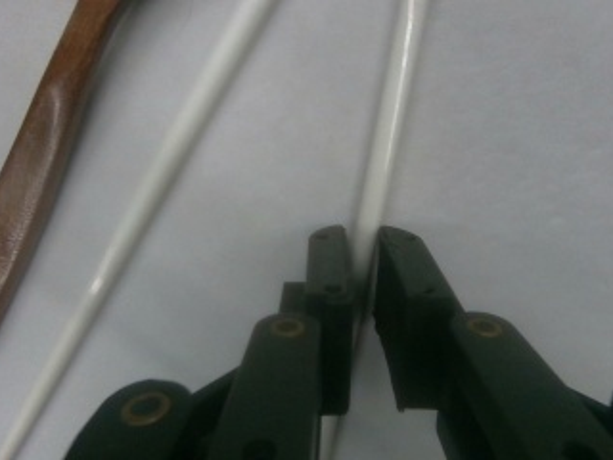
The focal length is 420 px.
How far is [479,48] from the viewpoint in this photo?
0.337 ft

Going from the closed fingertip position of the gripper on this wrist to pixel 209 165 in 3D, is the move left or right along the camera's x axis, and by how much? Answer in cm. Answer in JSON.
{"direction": "left", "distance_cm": 3.9}

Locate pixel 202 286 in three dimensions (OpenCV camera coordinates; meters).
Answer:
(-0.028, 0.015, 0.115)

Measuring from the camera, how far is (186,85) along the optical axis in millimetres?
109

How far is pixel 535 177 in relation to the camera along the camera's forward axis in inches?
4.13

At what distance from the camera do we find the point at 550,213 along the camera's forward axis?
0.105m

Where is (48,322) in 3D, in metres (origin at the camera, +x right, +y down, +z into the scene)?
(-0.072, 0.026, 0.119)

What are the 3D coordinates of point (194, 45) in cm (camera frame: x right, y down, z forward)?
(-2.9, -4.8, 10.8)

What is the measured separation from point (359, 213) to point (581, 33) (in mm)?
71

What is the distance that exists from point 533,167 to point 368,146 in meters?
0.043

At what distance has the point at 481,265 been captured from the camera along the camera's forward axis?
108 mm

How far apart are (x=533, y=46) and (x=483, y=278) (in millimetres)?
60

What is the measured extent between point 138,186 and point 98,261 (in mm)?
24

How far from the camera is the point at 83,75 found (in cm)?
10.2

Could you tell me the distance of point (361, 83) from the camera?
10.6 cm

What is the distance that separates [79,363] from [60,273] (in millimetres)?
26

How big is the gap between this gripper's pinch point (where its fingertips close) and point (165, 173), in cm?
5.5

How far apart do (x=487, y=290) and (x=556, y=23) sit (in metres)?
0.069

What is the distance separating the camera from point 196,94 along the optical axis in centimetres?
10.9

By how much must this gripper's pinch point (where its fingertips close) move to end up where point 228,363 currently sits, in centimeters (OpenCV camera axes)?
(-3.5, 3.0, 0.5)

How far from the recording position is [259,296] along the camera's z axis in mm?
114

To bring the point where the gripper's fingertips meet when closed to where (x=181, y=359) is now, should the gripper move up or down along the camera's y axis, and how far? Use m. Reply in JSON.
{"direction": "down", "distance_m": 0.030}
